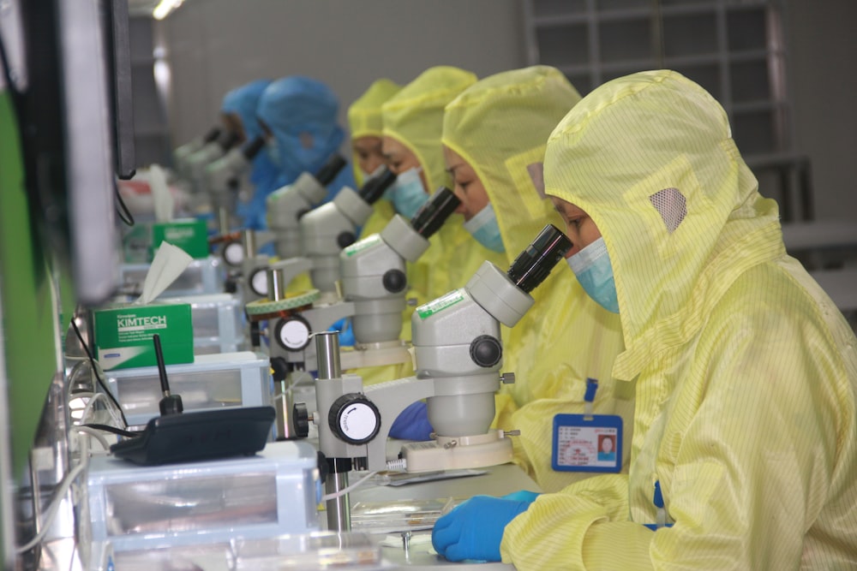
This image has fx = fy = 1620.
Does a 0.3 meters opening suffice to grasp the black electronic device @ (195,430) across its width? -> yes
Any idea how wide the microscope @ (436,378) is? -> 0.25 meters
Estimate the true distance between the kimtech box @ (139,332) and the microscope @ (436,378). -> 0.36 meters
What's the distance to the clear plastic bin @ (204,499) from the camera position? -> 1.41 meters
